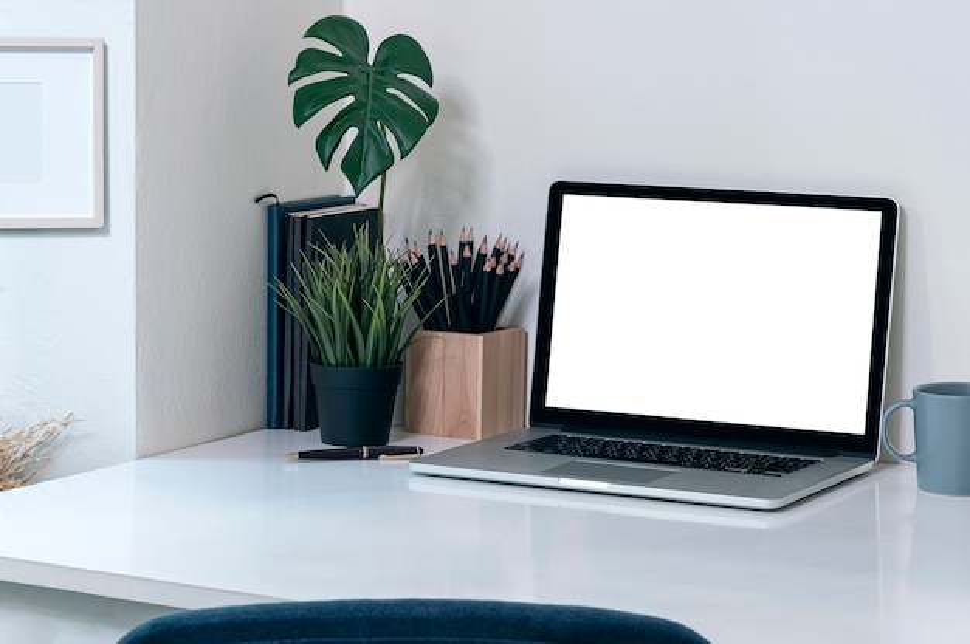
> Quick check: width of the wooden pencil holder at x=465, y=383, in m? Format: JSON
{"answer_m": 0.10}
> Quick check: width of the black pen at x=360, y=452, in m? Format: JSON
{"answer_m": 0.01}
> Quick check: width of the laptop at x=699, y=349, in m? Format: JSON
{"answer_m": 0.31}
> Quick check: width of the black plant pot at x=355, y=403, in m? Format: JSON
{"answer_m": 0.08}
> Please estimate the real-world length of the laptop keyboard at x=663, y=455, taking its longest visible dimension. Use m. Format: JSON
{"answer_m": 0.27}
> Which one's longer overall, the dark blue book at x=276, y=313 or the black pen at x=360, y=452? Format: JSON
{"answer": "dark blue book"}
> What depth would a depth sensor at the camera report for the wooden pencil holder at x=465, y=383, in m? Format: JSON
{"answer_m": 2.14}
